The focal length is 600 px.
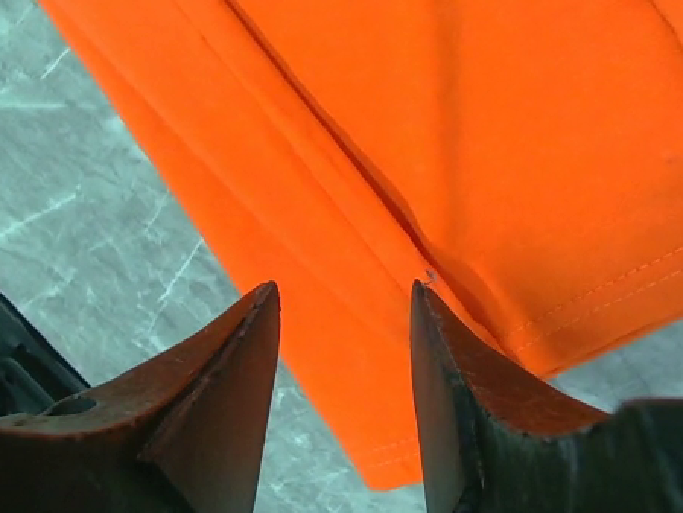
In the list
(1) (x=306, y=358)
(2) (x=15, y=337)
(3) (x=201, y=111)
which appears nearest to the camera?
(3) (x=201, y=111)

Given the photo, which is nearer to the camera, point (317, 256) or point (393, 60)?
point (393, 60)

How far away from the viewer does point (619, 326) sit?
18.8 centimetres

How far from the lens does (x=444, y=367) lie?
9.3cm

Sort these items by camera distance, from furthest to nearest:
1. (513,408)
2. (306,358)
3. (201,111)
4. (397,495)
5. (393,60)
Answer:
(397,495)
(306,358)
(201,111)
(393,60)
(513,408)

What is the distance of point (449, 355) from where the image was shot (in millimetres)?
98

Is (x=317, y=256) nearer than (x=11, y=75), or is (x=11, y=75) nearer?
(x=317, y=256)

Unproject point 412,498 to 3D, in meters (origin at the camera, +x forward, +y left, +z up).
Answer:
(0.257, -0.030, -0.102)

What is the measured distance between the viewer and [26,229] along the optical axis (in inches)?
11.35

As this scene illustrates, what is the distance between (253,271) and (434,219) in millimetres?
76

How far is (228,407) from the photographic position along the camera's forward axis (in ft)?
0.328

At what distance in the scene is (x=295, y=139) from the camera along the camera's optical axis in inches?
8.19

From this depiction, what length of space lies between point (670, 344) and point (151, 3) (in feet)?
0.689

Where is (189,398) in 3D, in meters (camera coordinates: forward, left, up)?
(0.083, 0.020, -0.019)

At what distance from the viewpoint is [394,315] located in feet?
0.701

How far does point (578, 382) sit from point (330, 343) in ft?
0.297

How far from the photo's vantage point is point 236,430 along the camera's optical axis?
105 mm

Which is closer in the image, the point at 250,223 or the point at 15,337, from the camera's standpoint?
the point at 250,223

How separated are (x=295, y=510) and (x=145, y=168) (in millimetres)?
172

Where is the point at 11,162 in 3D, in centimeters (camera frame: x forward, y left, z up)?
(27.5, 15.1, 4.3)

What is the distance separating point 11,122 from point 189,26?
0.370ft

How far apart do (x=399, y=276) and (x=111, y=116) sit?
13.5 cm

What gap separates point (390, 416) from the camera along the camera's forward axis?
231mm
